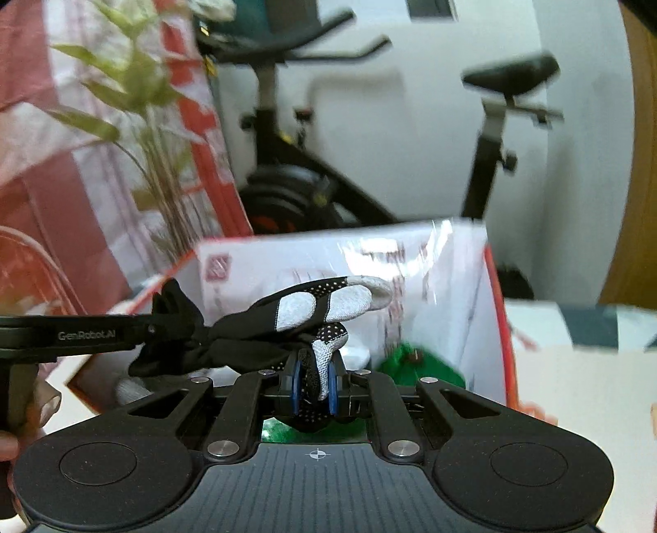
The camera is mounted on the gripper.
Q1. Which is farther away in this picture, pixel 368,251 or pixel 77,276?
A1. pixel 77,276

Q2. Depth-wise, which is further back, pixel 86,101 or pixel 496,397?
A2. pixel 86,101

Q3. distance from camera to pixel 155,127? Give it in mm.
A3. 524

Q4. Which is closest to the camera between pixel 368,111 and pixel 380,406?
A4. pixel 380,406

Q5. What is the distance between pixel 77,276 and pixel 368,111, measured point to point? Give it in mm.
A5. 940

